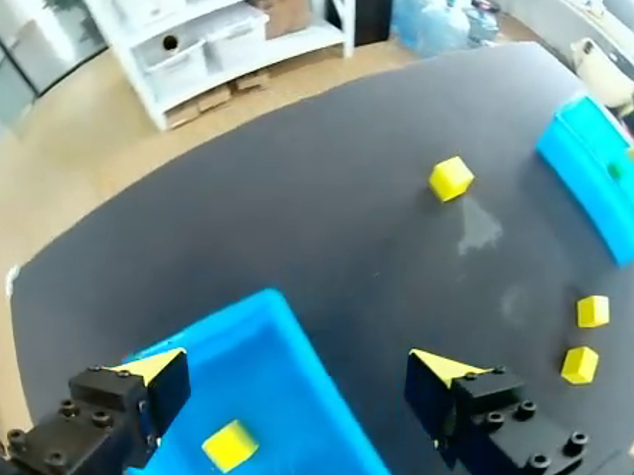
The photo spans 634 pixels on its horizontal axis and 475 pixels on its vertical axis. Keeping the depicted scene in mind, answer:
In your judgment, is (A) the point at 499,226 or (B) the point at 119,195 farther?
(B) the point at 119,195

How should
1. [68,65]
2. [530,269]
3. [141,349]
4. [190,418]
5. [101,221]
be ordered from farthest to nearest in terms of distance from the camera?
[68,65], [101,221], [530,269], [141,349], [190,418]

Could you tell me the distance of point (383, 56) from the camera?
156.5 centimetres

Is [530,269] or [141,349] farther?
[530,269]

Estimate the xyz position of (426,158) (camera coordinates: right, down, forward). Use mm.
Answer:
(128, -91, 327)

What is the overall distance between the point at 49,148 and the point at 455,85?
2.319 m

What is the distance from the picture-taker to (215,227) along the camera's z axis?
297 mm

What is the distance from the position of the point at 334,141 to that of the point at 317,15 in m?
1.687

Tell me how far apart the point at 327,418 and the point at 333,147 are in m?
0.279

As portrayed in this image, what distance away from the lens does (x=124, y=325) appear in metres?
0.255

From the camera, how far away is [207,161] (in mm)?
332

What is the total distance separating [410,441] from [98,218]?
42.1cm

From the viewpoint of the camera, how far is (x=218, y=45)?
3.685 ft

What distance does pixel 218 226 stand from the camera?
0.298m

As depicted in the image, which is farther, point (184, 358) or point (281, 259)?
point (281, 259)

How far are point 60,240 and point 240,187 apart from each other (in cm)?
26.4

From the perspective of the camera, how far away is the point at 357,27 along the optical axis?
144.7cm

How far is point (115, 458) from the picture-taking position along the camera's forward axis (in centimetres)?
4.4

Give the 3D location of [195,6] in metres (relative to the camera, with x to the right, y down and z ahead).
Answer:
(-0.472, -0.951, 0.891)

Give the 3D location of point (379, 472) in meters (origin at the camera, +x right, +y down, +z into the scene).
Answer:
(0.043, 0.150, 0.148)

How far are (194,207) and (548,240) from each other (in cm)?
41.1

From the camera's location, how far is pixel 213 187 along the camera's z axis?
12.49 inches

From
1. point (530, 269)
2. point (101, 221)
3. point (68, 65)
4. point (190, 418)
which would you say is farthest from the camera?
point (68, 65)
